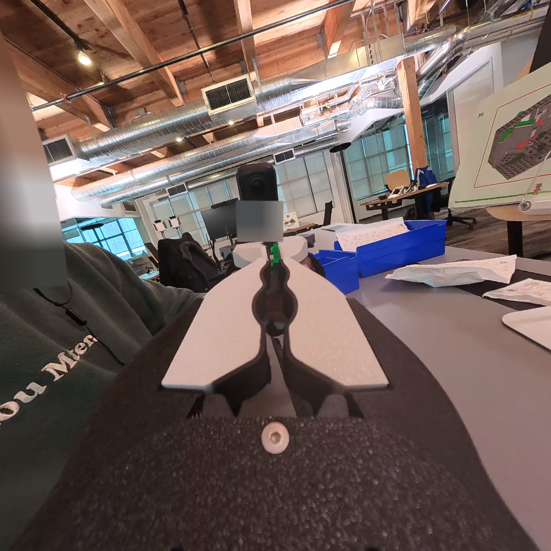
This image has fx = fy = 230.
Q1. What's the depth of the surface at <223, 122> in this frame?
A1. 3.54 meters, roughly.

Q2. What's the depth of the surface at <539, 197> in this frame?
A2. 0.29 meters, roughly.

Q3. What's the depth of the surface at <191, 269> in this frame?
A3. 1.43 meters, roughly.

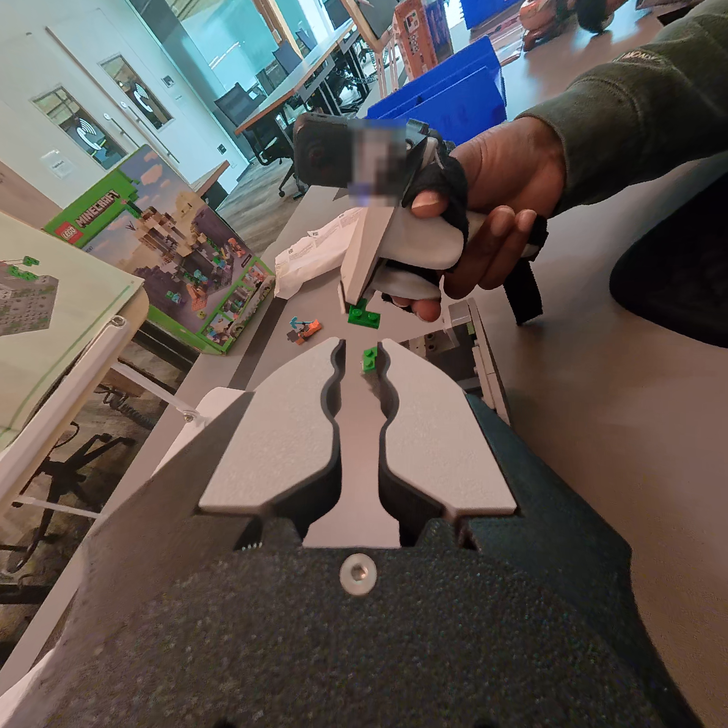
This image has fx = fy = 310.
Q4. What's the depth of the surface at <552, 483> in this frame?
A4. 0.07 meters, roughly.

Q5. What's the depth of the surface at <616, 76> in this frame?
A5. 0.20 meters, roughly.

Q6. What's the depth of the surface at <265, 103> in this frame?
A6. 2.84 meters, roughly.

